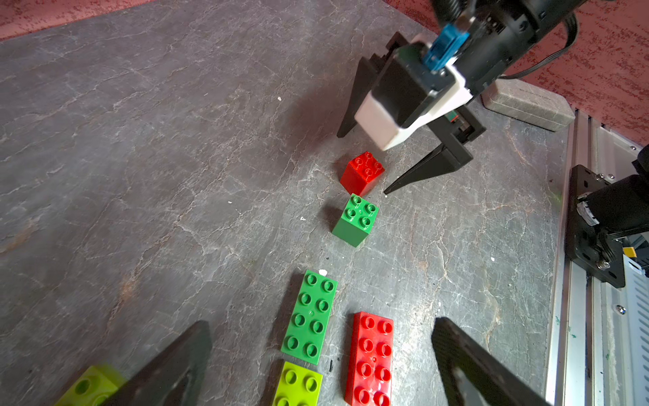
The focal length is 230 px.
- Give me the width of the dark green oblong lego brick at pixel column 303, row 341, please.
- 3.1 cm
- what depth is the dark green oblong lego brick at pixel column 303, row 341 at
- 18.5 cm
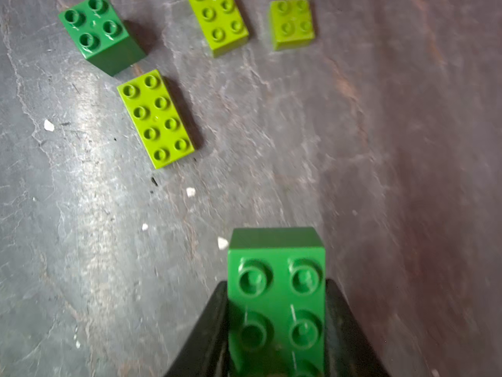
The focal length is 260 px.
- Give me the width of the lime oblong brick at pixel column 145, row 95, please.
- 3.2 cm
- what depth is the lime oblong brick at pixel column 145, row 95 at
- 19.4 cm
